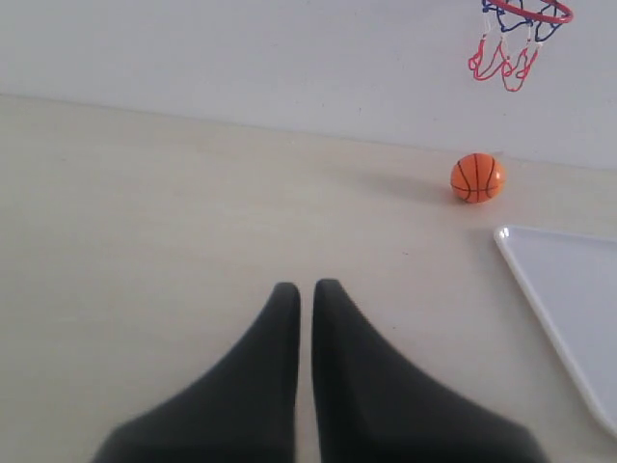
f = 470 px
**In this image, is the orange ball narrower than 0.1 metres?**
yes

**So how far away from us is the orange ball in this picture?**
0.561 metres

